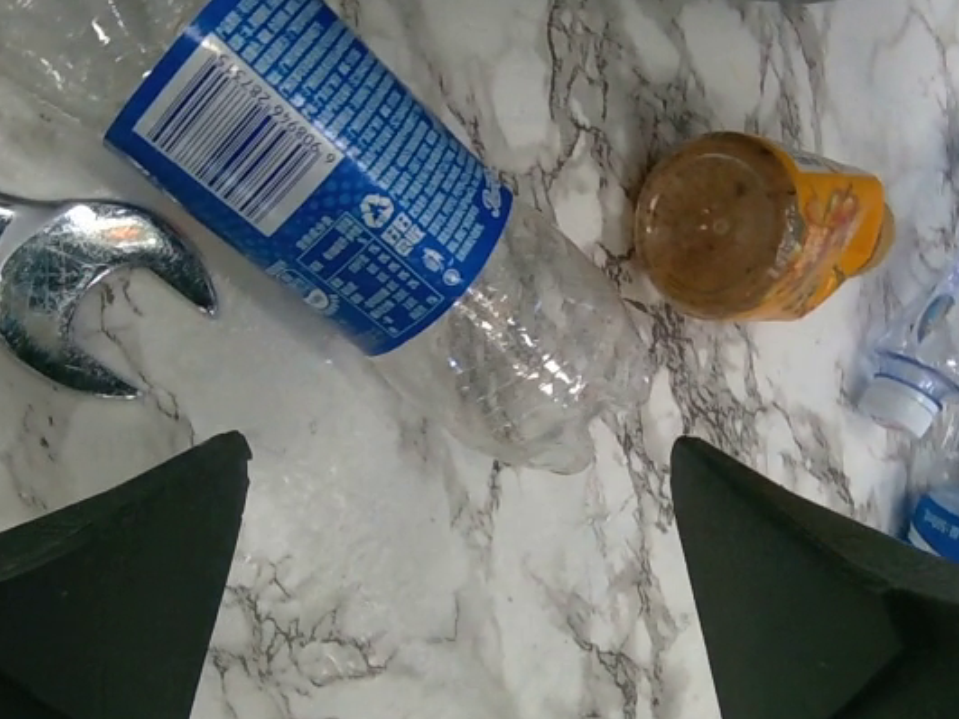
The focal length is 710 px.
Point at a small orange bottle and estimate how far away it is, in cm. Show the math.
Position in the image: (755, 226)
Edges: (764, 140), (764, 318)
Span in pixels = 318 − 140 = 178 px
True span ≈ 5.8 cm
Depth = focal length × true span / span in pixels = 710 × 5.8 / 178 = 23.1 cm
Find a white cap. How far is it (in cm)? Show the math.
Position in the image: (900, 407)
Edges: (888, 427), (909, 385)
Span in pixels = √((909 − 888)² + (427 − 385)²) = 47 px
True span ≈ 2.2 cm
Depth = focal length × true span / span in pixels = 710 × 2.2 / 47 = 33.2 cm
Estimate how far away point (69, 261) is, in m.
0.165
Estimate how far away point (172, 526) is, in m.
0.113
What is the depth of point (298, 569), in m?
0.212
